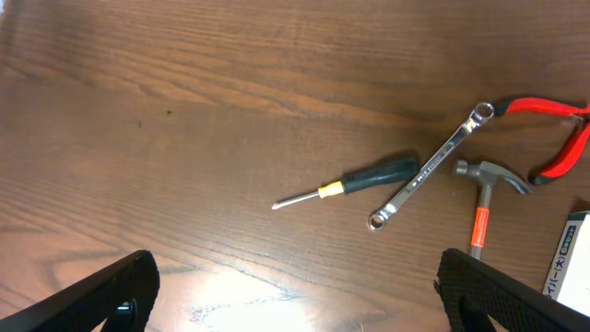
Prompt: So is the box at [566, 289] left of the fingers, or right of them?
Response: Should be right.

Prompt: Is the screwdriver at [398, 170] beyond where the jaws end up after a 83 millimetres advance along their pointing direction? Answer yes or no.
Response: yes

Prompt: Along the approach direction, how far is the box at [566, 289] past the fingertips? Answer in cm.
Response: The box at [566, 289]: 10.9 centimetres.

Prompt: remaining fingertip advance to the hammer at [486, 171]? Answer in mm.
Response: 179 millimetres in the pointing direction.

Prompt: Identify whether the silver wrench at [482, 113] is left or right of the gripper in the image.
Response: My answer: right.

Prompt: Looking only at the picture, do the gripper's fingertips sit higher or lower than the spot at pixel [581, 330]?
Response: In the picture, the gripper's fingertips appear higher than the spot at pixel [581, 330].

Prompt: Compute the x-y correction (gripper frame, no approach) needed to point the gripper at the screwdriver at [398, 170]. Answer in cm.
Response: Move 10.0 centimetres to the right and 5.1 centimetres down.

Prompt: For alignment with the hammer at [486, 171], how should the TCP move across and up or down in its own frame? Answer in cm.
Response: The in-plane displacement from the gripper axis to the hammer at [486, 171] amounts to 18.0 centimetres to the right and 5.0 centimetres down.

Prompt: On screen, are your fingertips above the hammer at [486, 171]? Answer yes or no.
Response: No.

